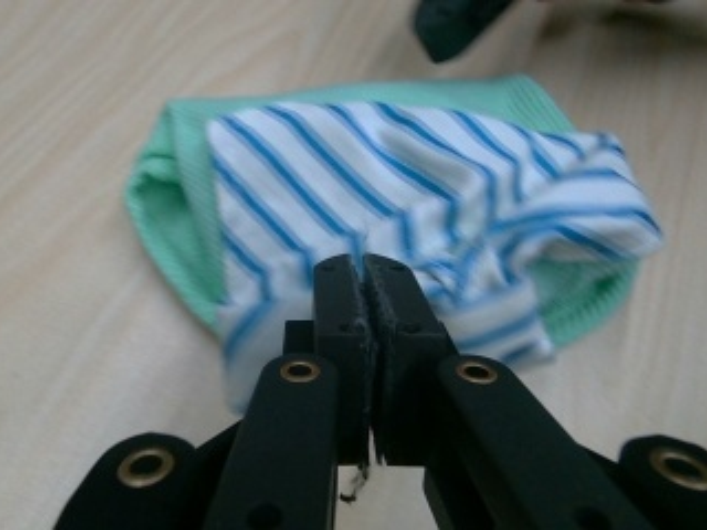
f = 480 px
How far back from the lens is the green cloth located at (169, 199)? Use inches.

6.6 in

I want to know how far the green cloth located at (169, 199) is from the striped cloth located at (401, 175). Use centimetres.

8.3 cm

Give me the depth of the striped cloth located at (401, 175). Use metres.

0.145 m

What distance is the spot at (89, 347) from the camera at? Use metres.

0.145 m

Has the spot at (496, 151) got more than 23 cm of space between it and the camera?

No

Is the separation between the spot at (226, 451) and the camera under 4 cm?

No

